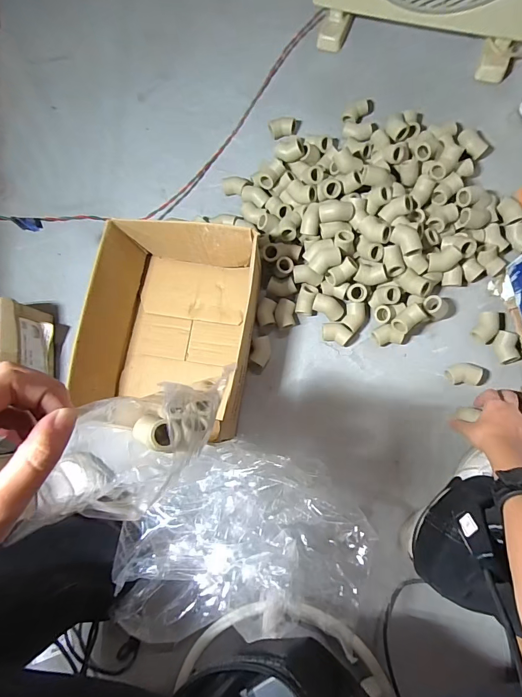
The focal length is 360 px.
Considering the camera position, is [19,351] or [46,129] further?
[46,129]

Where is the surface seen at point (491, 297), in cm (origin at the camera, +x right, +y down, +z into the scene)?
(36.1, -8.0, 56.6)

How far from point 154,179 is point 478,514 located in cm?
69.3

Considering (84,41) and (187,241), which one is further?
(84,41)

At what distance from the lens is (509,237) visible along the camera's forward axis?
568 mm

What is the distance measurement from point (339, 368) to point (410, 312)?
0.446 ft

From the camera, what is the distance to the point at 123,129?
2.237 feet

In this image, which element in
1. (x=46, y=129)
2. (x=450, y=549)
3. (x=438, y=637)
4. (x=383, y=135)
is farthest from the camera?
(x=46, y=129)

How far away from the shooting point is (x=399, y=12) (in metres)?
0.590

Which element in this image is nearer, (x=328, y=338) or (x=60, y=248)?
(x=328, y=338)

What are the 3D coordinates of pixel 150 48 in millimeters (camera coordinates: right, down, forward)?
(-214, -581, 701)

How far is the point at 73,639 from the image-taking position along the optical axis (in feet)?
1.778

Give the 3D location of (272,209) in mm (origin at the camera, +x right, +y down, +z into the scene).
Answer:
(19, -236, 613)

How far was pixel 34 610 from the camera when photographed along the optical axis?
34.1 centimetres

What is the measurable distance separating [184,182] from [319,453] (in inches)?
20.96

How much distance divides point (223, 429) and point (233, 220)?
1.160 feet

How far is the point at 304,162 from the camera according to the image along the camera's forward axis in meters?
0.614

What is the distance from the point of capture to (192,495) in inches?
18.60

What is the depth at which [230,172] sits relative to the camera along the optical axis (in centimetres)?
65.6

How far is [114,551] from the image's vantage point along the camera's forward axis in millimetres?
429

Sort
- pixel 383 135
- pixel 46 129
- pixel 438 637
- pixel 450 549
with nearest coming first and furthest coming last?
pixel 450 549 → pixel 438 637 → pixel 383 135 → pixel 46 129

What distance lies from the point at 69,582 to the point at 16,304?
39.4cm

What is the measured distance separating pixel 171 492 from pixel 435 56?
0.830m
